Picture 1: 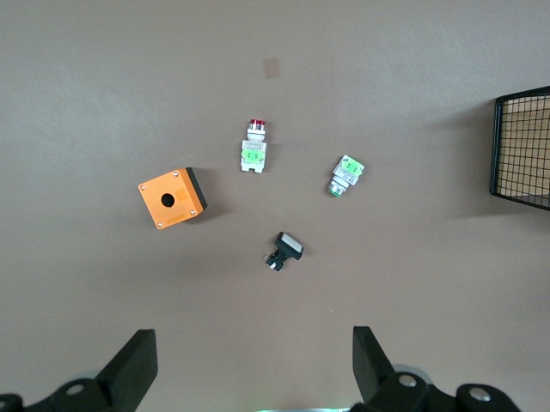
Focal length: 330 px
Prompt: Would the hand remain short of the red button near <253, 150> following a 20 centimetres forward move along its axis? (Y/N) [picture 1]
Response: Y

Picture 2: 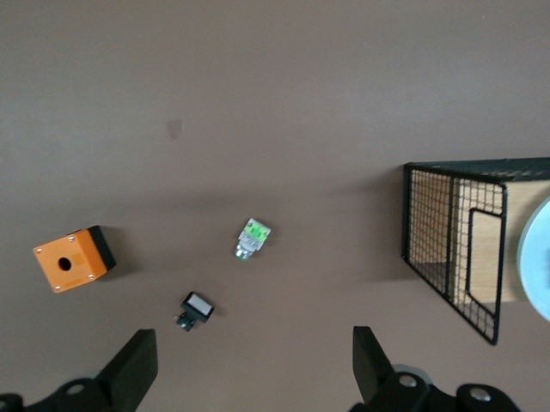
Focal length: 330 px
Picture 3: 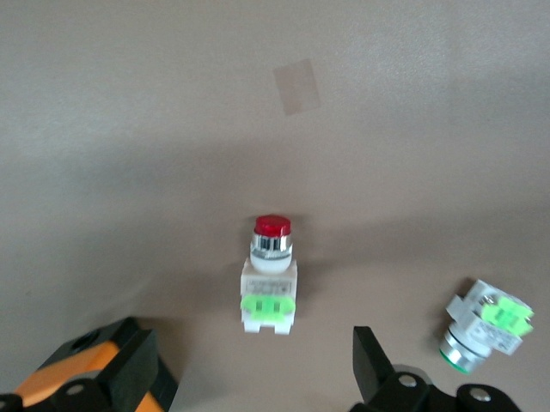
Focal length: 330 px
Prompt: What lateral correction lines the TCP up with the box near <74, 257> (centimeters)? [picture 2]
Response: Left by 29.5 centimetres

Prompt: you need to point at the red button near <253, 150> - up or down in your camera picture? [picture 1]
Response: Up

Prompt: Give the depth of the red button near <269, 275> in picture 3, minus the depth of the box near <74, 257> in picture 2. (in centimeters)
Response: -28.0 centimetres

